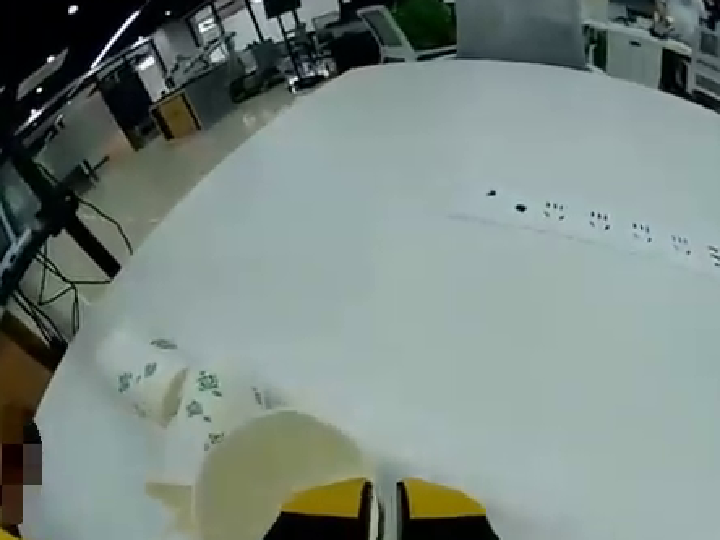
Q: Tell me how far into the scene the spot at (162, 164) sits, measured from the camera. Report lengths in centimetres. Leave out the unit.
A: 344.9
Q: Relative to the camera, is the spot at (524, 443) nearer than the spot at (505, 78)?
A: yes
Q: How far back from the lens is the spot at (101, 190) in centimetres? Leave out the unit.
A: 421.7
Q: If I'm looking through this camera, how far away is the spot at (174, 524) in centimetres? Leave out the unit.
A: 16.4
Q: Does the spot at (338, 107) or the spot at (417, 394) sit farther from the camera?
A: spot at (338, 107)
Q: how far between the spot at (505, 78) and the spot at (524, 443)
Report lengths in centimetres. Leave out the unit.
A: 65.2
